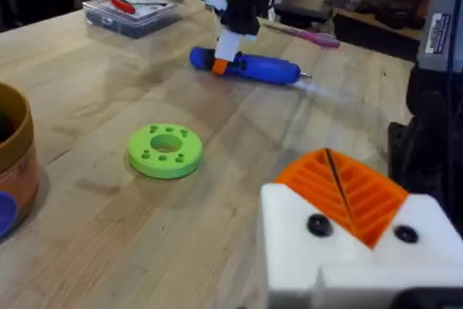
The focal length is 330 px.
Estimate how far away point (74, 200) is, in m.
0.338
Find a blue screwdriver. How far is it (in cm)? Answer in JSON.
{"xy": [269, 70], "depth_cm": 61.4}
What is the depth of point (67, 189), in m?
0.348
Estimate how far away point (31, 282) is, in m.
0.267
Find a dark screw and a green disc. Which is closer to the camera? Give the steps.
Dark screw: at (324, 231), depth ≈ 10.7 cm
Green disc: at (165, 147), depth ≈ 42.4 cm
Compare the depths: 10.7 < 42.4
Closer to the camera: dark screw
